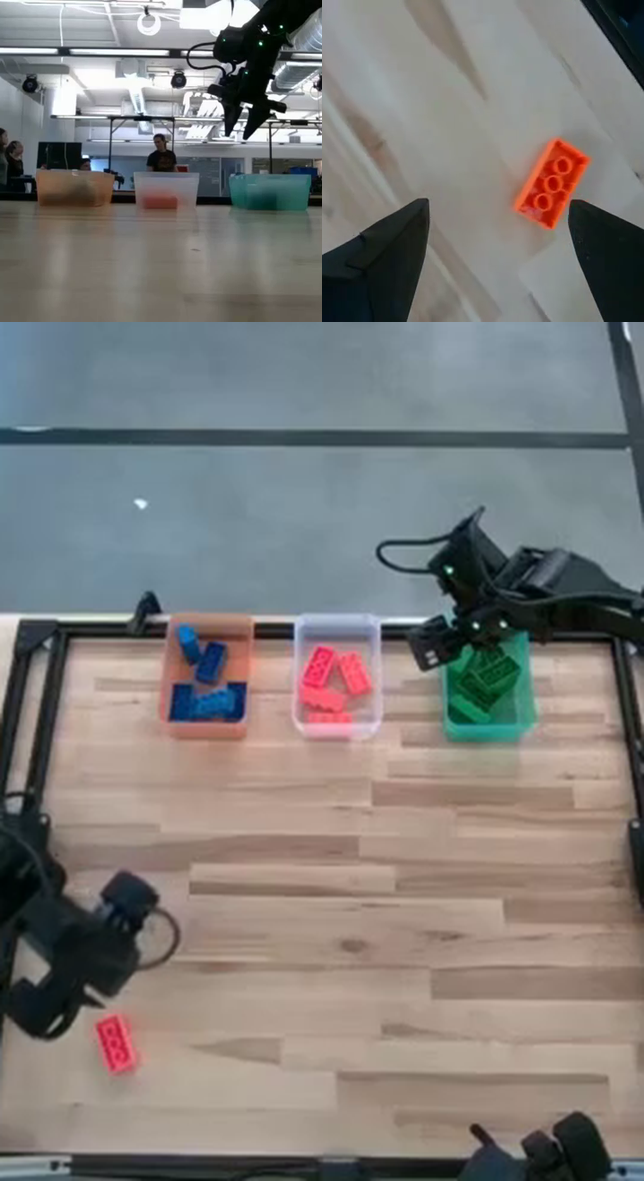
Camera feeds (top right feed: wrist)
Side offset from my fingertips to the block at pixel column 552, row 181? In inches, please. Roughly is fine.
2 in to the right.
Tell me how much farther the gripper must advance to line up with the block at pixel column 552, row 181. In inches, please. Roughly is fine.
About 4 in.
